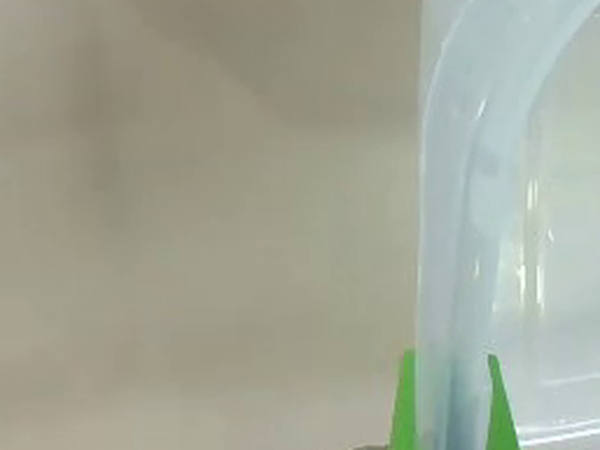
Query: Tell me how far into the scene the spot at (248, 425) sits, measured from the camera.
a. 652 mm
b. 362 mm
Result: b.
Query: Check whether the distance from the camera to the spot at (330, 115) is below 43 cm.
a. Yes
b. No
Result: a.
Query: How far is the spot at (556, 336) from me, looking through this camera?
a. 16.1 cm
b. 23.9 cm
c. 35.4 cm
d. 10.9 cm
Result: b.
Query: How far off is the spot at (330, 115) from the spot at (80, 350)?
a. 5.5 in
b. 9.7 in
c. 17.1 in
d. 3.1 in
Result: a.
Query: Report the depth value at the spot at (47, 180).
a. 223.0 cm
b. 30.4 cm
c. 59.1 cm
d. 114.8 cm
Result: b.
